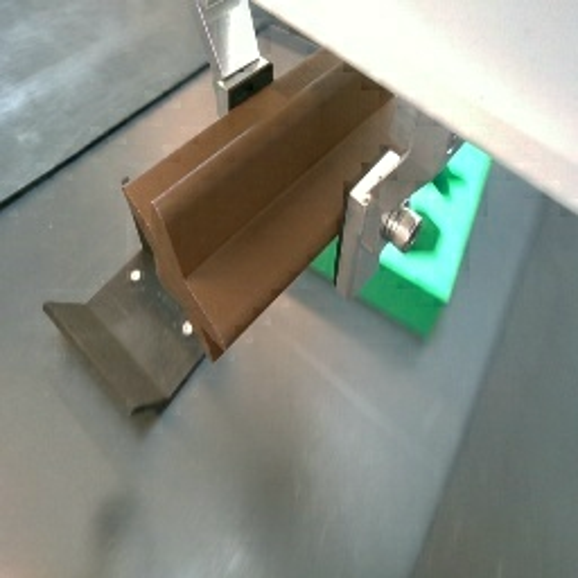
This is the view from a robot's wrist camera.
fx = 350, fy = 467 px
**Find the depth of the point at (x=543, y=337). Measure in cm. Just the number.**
30

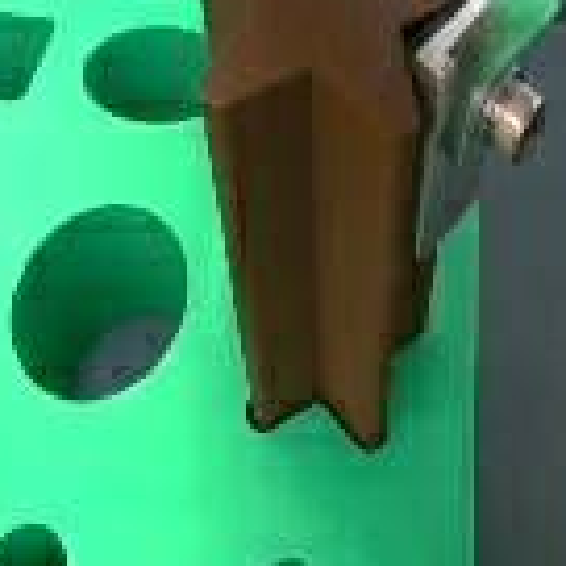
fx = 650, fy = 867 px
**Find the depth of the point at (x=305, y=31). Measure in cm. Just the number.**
12

